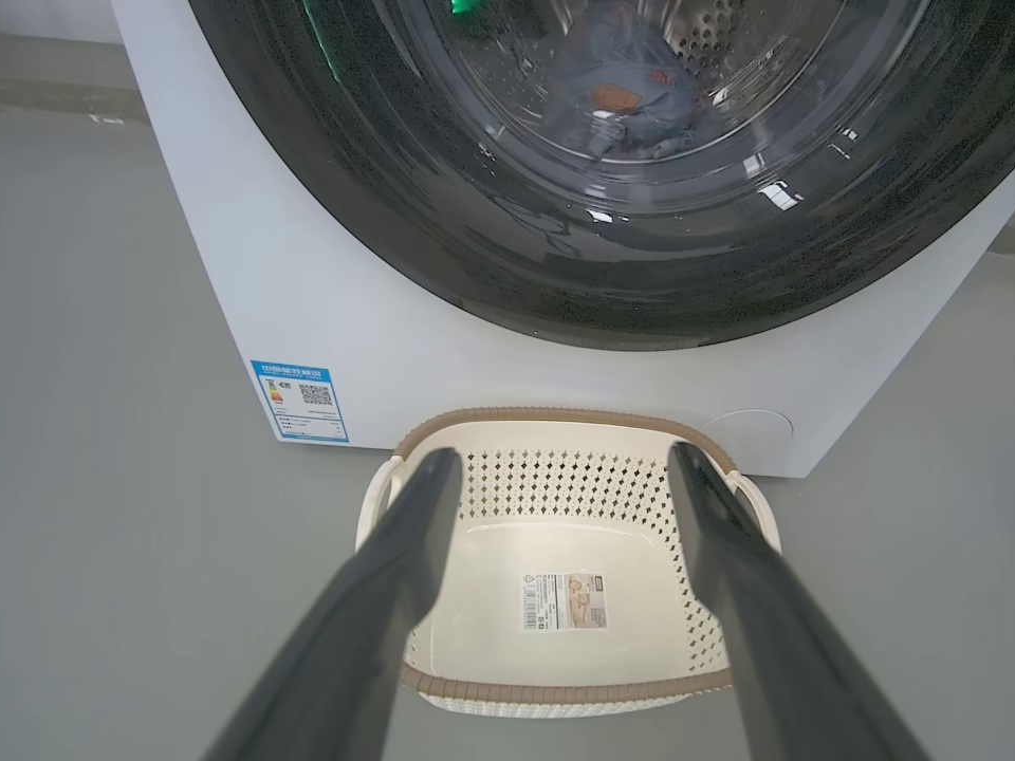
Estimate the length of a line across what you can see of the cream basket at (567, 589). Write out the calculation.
True span ≈ 22.3 cm
Opposite edges: (567, 409), (567, 716)
Span in the image = 716 - 409 = 307 px
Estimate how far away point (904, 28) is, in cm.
27.9
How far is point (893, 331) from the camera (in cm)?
43.0
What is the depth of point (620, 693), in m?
0.307
